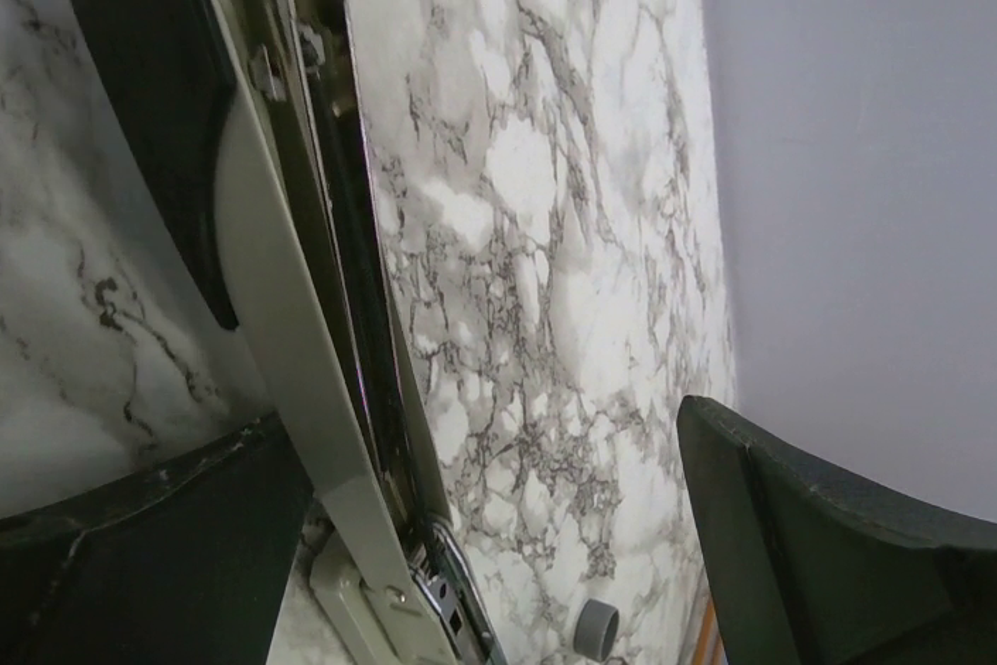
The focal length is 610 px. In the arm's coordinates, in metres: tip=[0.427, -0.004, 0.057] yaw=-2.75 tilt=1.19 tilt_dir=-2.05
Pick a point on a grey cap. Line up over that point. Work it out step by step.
Grey cap: at (594, 635)
Where the gripper would land: (364, 384)
Offset right in the picture ≈ 0.165 m
Offset up in the picture ≈ -0.200 m
Picture right, in the arm's axes = (cos(yaw), sin(yaw)) = (cos(-2.75), sin(-2.75)) = (-0.924, -0.382)
Picture up, in the arm's axes = (-sin(yaw), cos(yaw)) = (0.382, -0.924)
Move = offset right × picture right + offset up × picture up = 0.165 × (-0.924, -0.382) + (-0.200) × (0.382, -0.924) = (-0.229, 0.122) m
Goal = tip + move = (0.427, -0.004) + (-0.229, 0.122) = (0.198, 0.118) m
Distance to move = √((-0.229)² + 0.122²) = 0.259 m
Already lined up (within 0.02 m)? 0.259 ≥ 0.02, so no
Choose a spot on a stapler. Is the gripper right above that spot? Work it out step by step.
Stapler: at (219, 57)
Where the gripper would land: (364, 384)
Offset right in the picture ≈ -0.069 m
Offset up in the picture ≈ 0.068 m
Picture right, in the arm's axes = (cos(yaw), sin(yaw)) = (cos(-2.75), sin(-2.75)) = (-0.924, -0.382)
Picture up, in the arm's axes = (-sin(yaw), cos(yaw)) = (0.382, -0.924)
Move = offset right × picture right + offset up × picture up = -0.069 × (-0.924, -0.382) + 0.068 × (0.382, -0.924) = (0.090, -0.036) m
Goal = tip + move = (0.427, -0.004) + (0.090, -0.036) = (0.517, -0.040) m
Distance to move = √(0.090² + (-0.036)²) = 0.097 m
Lined up (within 0.02 m)? 0.097 ≥ 0.02, so no
